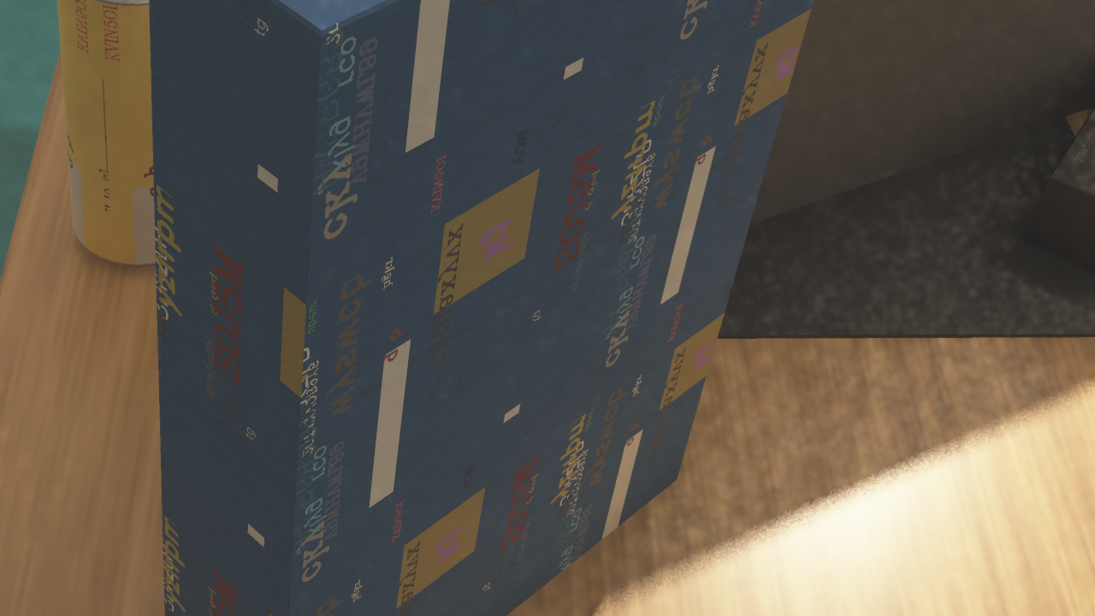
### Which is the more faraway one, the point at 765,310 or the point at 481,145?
point at 765,310

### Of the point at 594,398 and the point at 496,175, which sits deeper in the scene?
point at 594,398

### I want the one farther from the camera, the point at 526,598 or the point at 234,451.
point at 526,598

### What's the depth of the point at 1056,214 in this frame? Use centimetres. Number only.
77.7

